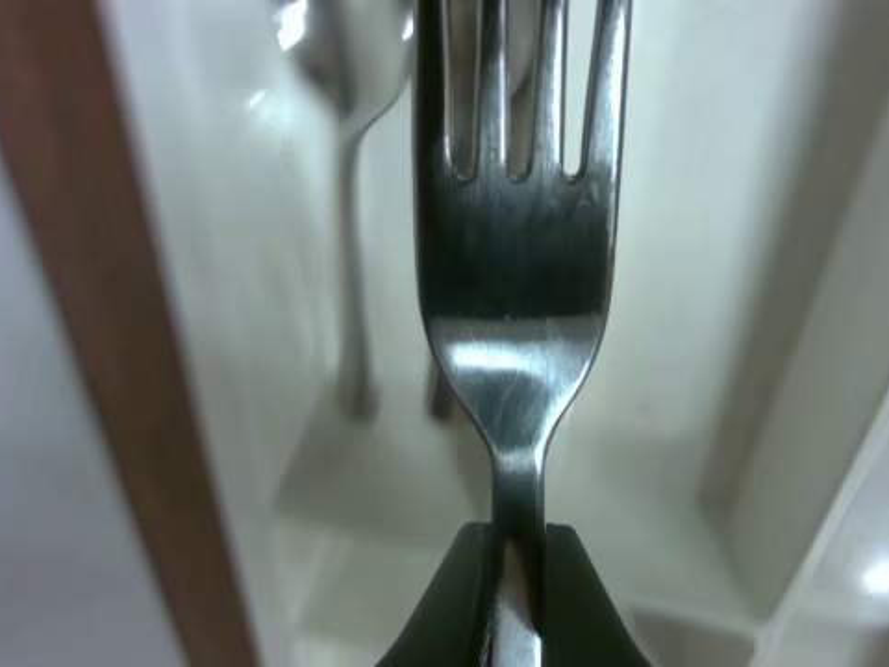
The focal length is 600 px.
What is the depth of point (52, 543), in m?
0.320
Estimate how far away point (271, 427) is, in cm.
24.5
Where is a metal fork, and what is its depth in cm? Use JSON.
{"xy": [513, 230], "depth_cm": 8.2}
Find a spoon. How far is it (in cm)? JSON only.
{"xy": [341, 36], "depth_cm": 18.9}
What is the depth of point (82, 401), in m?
0.319
